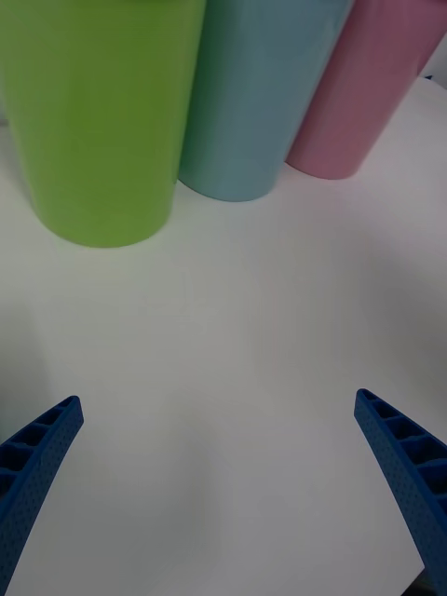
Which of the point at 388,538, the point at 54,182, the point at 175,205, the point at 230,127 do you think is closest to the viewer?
the point at 388,538

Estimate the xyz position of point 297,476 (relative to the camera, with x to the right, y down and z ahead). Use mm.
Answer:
(58, 137, 283)

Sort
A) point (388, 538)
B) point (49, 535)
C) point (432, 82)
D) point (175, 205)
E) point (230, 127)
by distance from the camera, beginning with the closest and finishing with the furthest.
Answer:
1. point (49, 535)
2. point (388, 538)
3. point (230, 127)
4. point (175, 205)
5. point (432, 82)

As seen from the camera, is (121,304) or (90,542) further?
(121,304)

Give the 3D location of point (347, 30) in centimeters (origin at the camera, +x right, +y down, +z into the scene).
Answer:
(13.2, -28.3, 37.9)

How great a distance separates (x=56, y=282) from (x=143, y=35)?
21.7 cm

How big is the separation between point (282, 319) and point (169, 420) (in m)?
0.148

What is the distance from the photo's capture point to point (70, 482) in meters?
0.249

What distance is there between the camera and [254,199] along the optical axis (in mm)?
468

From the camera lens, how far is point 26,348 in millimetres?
299

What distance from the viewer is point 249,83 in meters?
0.333

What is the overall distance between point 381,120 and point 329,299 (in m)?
0.253

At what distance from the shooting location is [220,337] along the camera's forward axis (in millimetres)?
339

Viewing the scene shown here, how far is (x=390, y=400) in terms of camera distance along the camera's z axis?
337 millimetres

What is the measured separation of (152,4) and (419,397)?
374 millimetres

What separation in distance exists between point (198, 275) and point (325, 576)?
0.270m

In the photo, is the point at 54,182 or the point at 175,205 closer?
the point at 54,182

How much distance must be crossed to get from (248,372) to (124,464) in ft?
0.409

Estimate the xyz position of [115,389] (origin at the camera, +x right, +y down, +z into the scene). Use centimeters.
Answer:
(-8.5, 7.2, 29.2)

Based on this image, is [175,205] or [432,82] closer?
[175,205]

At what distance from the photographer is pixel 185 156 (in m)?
0.424

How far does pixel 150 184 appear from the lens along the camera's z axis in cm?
33.1

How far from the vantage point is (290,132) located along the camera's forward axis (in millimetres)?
399
